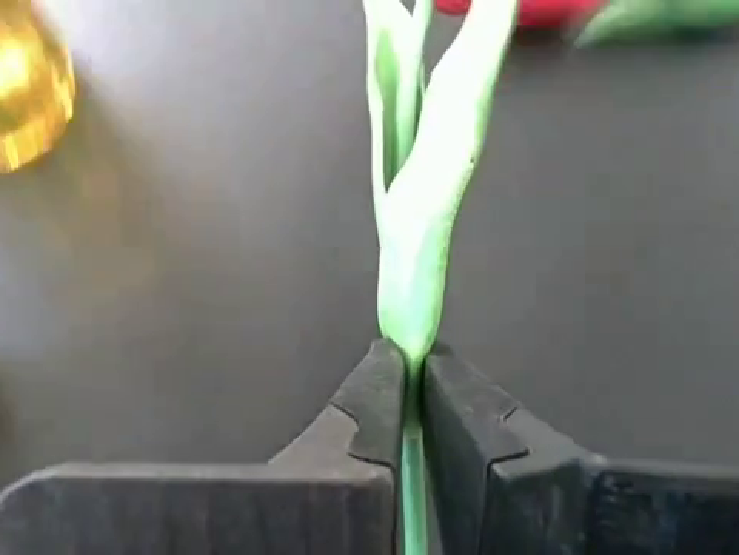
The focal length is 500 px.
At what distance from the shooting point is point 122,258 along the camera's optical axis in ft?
0.552

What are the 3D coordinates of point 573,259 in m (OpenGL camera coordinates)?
(0.073, 0.006, -0.179)

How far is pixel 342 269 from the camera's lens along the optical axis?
172mm

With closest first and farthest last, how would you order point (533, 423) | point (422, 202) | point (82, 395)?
point (533, 423)
point (422, 202)
point (82, 395)

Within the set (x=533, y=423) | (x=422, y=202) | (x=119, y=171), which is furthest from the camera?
(x=119, y=171)

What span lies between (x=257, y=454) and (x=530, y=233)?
0.120 meters

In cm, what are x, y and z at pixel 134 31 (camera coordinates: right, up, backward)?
(-9.3, 9.7, -19.6)

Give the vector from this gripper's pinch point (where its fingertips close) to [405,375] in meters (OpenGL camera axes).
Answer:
(-0.003, 0.003, 0.022)

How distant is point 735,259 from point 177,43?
0.227 meters

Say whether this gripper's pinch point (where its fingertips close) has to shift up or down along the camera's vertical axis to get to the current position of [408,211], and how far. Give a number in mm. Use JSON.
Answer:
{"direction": "up", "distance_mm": 33}

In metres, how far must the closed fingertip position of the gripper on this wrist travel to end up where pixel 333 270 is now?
0.070

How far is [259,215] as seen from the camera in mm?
176

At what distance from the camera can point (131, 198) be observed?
6.88 inches

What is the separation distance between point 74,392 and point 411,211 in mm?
124

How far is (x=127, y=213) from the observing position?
173 millimetres

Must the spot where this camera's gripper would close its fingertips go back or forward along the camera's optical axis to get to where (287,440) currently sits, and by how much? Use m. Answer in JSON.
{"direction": "forward", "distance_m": 0.045}

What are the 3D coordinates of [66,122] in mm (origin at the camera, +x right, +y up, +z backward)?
(-111, 57, -182)

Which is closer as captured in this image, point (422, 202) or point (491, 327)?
point (422, 202)

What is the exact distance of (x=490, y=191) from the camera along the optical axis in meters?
0.185

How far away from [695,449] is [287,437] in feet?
0.435

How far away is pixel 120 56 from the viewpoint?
0.631 ft

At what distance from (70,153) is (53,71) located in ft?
0.093

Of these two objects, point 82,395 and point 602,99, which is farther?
point 602,99

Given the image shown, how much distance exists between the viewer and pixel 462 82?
4.21 inches

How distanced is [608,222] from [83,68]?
0.207 meters

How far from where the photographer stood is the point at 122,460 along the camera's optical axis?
0.150m

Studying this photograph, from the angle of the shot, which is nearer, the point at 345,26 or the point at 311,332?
the point at 311,332
